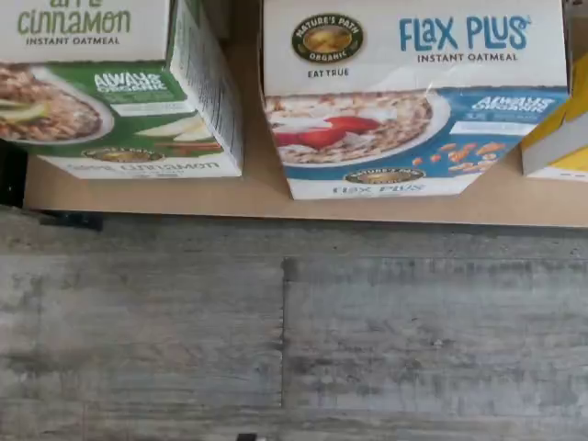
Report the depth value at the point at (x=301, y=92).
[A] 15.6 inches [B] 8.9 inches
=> [B] 8.9 inches
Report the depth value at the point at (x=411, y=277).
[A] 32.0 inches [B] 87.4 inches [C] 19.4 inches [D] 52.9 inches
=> [C] 19.4 inches
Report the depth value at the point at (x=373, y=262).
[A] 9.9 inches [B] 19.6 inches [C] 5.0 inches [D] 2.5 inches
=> [B] 19.6 inches
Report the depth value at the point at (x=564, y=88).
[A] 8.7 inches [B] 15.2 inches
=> [A] 8.7 inches
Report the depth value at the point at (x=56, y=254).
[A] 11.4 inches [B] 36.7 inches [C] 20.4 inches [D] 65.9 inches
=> [C] 20.4 inches
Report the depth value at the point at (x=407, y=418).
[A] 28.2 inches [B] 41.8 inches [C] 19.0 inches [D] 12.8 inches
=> [C] 19.0 inches
